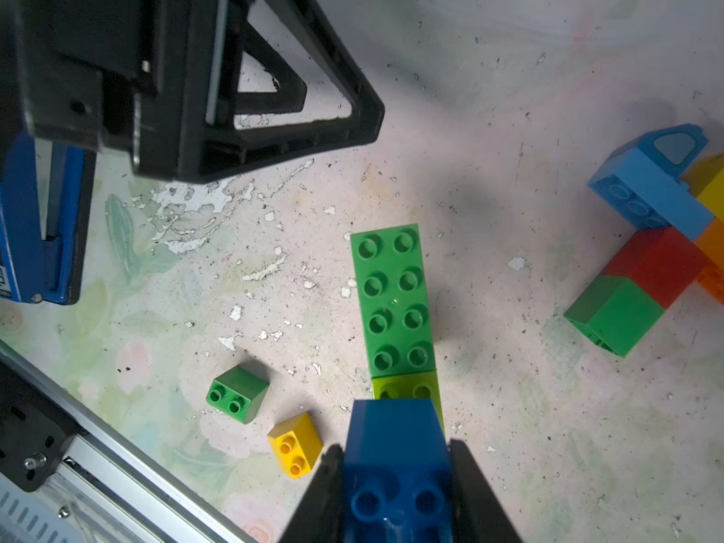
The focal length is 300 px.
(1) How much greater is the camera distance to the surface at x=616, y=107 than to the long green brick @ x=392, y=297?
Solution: Roughly 6.9 cm.
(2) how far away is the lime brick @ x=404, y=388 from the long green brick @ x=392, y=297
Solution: It comes to 4.0 cm.
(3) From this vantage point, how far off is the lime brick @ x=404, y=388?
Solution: 14.0 cm from the camera.
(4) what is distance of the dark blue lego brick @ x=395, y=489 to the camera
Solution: It's roughly 7.9 cm from the lens.
